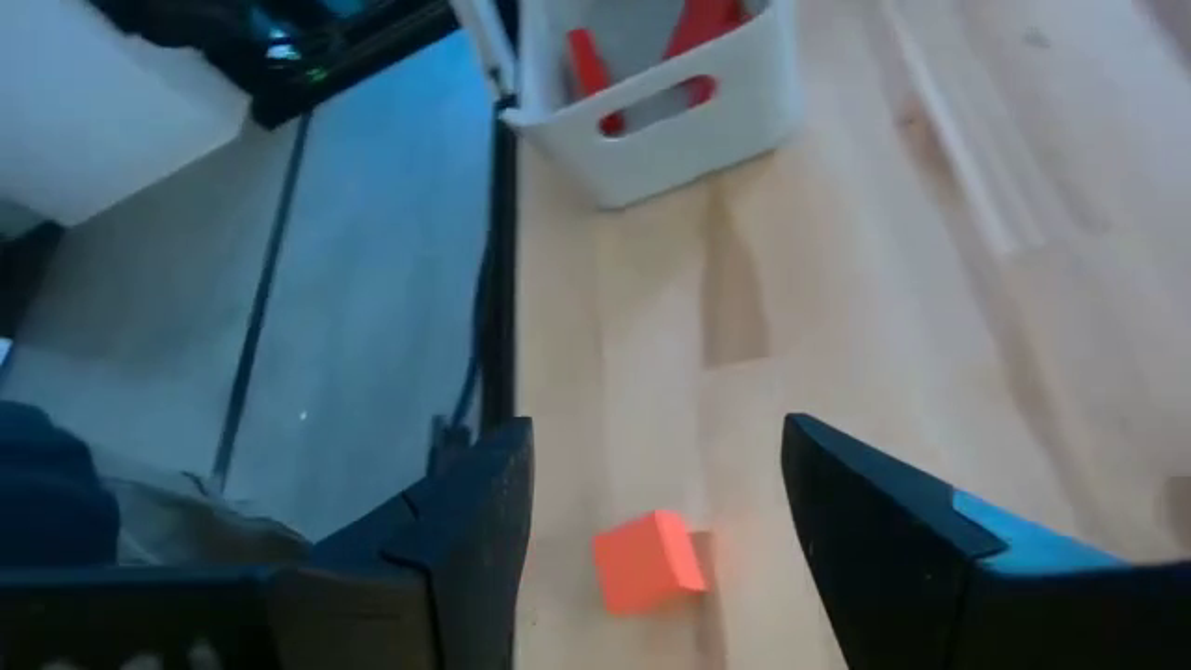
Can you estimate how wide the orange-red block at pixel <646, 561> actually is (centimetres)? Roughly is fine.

4

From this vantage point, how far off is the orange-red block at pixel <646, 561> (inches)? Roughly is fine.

9

